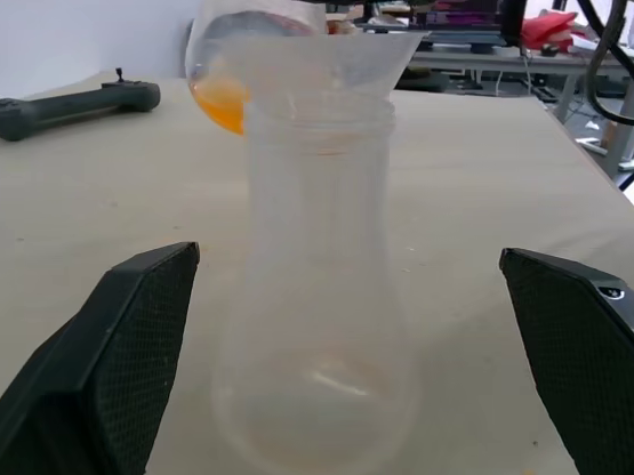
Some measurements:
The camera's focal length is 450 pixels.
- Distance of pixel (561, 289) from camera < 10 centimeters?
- Yes
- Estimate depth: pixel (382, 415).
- 19.1 centimeters
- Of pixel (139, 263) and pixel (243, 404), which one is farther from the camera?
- Pixel (243, 404)
